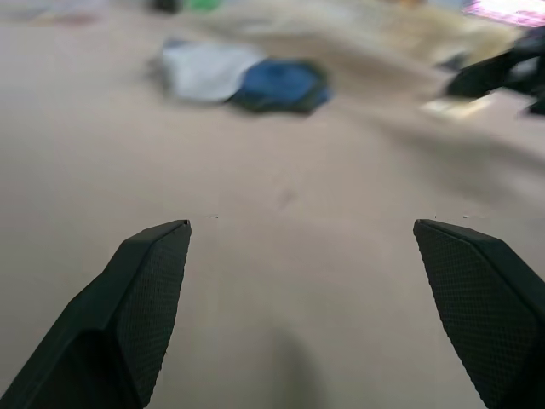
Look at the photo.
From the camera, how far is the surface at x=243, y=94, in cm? 30
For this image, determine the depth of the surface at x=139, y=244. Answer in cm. 8
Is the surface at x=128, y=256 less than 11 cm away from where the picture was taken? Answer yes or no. Yes
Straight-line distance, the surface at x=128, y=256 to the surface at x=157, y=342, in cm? 2
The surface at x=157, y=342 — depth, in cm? 7
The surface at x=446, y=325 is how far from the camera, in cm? 9
